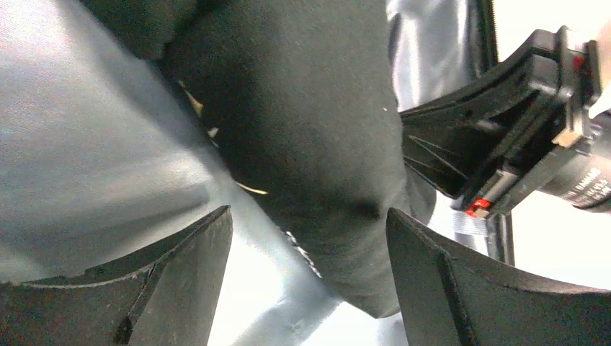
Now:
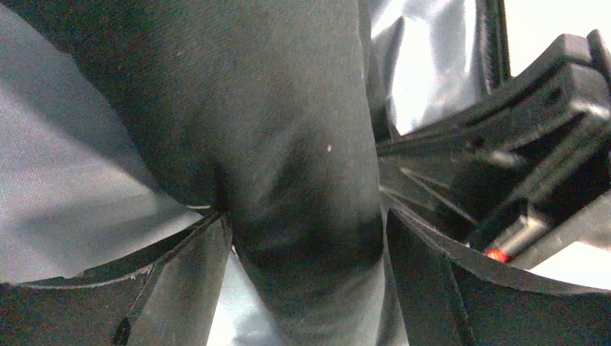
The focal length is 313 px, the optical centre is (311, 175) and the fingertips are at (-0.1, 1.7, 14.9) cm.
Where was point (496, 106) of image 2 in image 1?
[484, 85]
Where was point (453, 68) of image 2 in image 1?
[448, 57]
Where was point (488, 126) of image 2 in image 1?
[475, 101]
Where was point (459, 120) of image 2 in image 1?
[455, 96]
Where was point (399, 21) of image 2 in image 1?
[397, 17]
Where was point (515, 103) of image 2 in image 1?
[496, 83]
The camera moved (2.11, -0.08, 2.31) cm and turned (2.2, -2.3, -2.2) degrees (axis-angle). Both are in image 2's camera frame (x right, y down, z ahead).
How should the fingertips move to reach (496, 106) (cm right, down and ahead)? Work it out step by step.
In image 1: (484, 85)
Lens distortion: small
Without the rotation = (484, 85) rotated by (-2.2, 2.3, 2.2) degrees = (502, 103)
Disparity in x = 502 - 496 = 6 px, too small to triangulate
Estimated depth ≈ 13.7 cm
Right of the camera = (x - centre x) · depth / focal length = (496 - 311) · 13.7 / 313 = 8.1 cm
Down from the camera = (y - centre y) · depth / focal length = (106 - 175) · 13.7 / 313 = -3.0 cm
Offset = (right, down, depth) - fingertips = (8.1, -3.0, 13.7) - (-0.1, 1.7, 14.9) = (8.2, -4.7, -1.2) cm
If I closed now, would that point be between the fingertips? no
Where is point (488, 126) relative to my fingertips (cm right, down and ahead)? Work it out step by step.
In image 1: (475, 101)
Lens distortion: small
Without the rotation = (475, 101) rotated by (-2.2, 2.3, 2.2) degrees = (493, 119)
Disparity in y = 119 - 126 = -7 px, too small to triangulate
Estimated depth ≈ 13.4 cm
Right of the camera = (x - centre x) · depth / focal length = (488 - 311) · 13.4 / 313 = 7.6 cm
Down from the camera = (y - centre y) · depth / focal length = (126 - 175) · 13.4 / 313 = -2.1 cm
Offset = (right, down, depth) - fingertips = (7.6, -2.1, 13.4) - (-0.1, 1.7, 14.9) = (7.7, -3.8, -1.5) cm
If I closed now, would that point be between the fingertips? no
